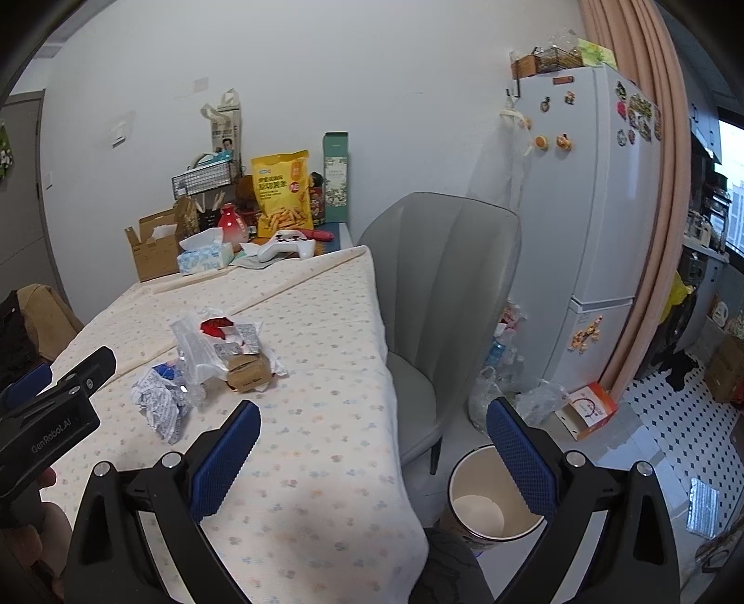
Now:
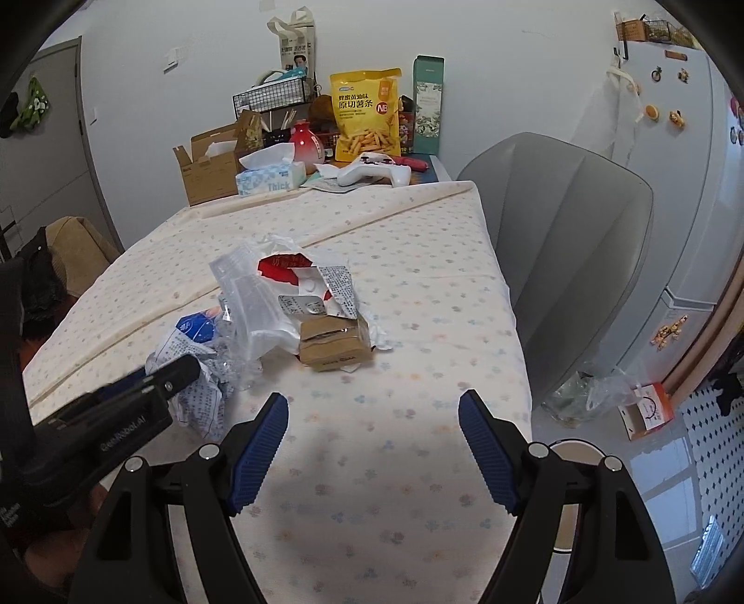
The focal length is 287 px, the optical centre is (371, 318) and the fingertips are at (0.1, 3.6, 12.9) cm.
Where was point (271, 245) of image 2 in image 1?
[208, 314]
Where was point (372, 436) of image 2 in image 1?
[275, 426]
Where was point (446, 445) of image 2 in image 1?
[321, 427]
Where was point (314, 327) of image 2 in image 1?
[235, 362]
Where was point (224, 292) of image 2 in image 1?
[178, 343]
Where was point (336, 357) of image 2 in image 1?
[249, 379]
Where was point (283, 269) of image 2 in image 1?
[216, 329]
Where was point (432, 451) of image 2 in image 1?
[312, 431]
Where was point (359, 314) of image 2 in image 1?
[261, 351]
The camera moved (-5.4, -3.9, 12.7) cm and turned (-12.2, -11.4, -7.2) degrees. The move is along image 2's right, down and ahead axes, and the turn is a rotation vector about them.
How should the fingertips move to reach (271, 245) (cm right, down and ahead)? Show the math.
Match in image 1: (208, 314)
Lens distortion: too large to triangulate
Depth by eye ≈ 29.7 cm
Right of the camera ≈ -11.1 cm
Down from the camera ≈ -8.2 cm
From the fingertips = (right, down, depth) − fingertips = (-11.1, -8.2, 29.7) − (0.1, 3.6, 12.9) = (-11.2, -11.8, 16.8) cm
Would the fingertips close on that exact spot? no
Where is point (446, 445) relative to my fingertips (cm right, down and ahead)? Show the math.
Match in image 1: (321, 427)
Lens distortion: small
Without the rotation = (321, 427) rotated by (12.2, 11.4, 7.2) degrees = (371, 357)
Disparity in y = 357 − 445 = -88 px
Pixels from centre = 357 − 318 = 39 px
Depth = (focal length × move down − pixels from centre × move ahead) ÷ disparity = (287 × (-3.9) − 39 × 12.7) ÷ (-88) = (-1119.3 − 495.3) ÷ (-88) = -1614.6 ÷ (-88) = 18.3 cm
Right of the camera ≈ 5.3 cm
Down from the camera ≈ 9.0 cm
From the fingertips = (right, down, depth) − fingertips = (5.3, 9.0, 18.3) − (0.1, 3.6, 12.9) = (5.2, 5.4, 5.4) cm
Would the fingertips close on that exact spot? no
